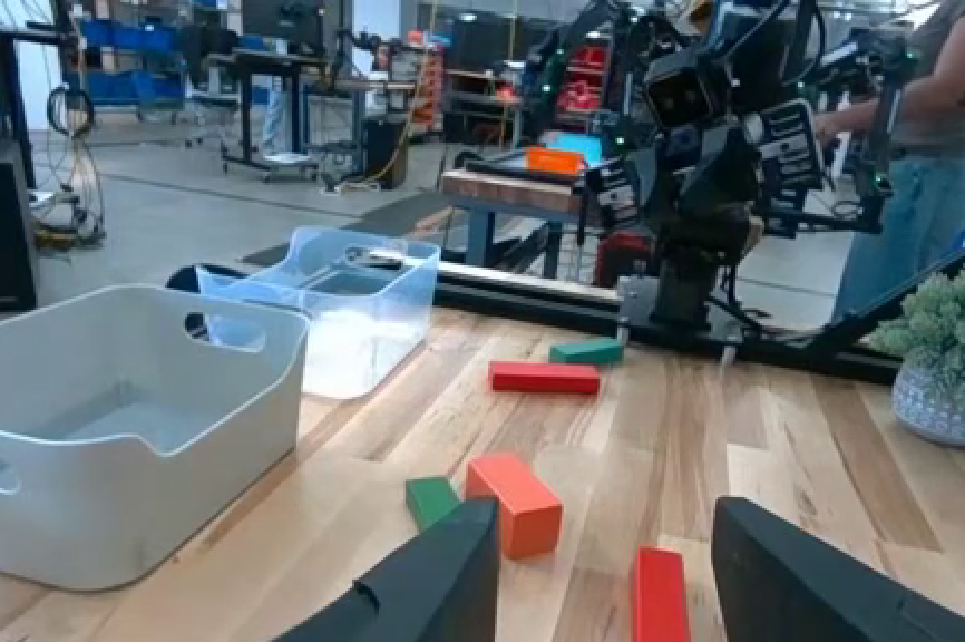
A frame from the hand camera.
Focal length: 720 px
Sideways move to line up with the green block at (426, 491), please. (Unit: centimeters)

Should be 8.3cm to the left.

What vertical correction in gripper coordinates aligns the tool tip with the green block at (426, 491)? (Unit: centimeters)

The gripper should go 13.0cm down.

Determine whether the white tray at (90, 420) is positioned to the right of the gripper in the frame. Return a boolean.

false

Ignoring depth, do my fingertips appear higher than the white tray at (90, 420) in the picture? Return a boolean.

False.

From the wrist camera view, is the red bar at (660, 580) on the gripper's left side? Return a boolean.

false

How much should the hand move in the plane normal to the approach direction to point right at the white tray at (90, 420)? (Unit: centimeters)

You'd move 29.9cm to the left and 10.4cm down.

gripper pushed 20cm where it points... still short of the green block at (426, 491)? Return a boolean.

true

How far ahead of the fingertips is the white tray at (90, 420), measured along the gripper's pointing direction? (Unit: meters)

0.318m from the fingertips.

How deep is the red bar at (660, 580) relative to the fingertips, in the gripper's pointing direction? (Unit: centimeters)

Roughly 21.0cm ahead of the tips.

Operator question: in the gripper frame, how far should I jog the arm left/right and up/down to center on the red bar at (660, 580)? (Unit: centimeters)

Move the gripper 4.2cm to the right and 14.7cm down.

